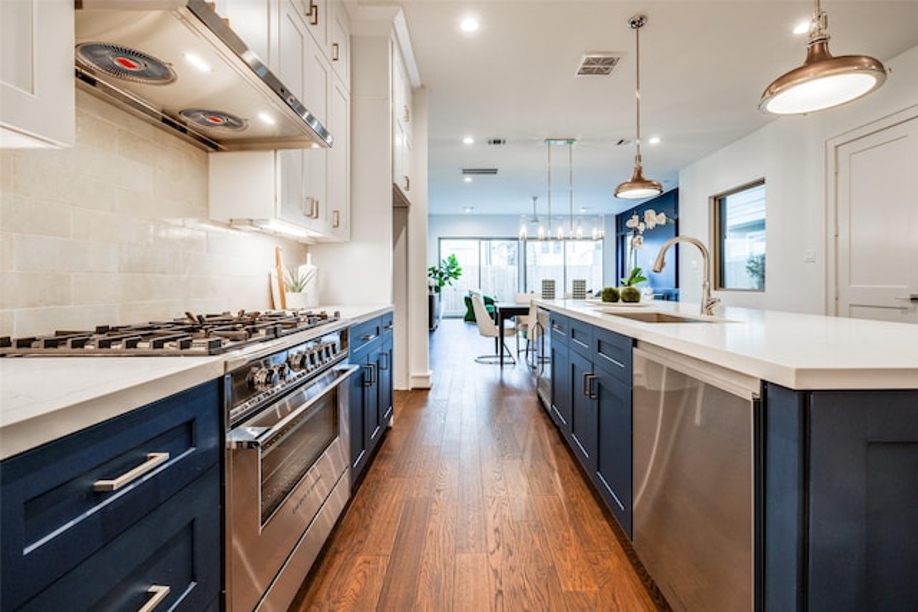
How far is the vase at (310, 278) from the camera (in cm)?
270.4
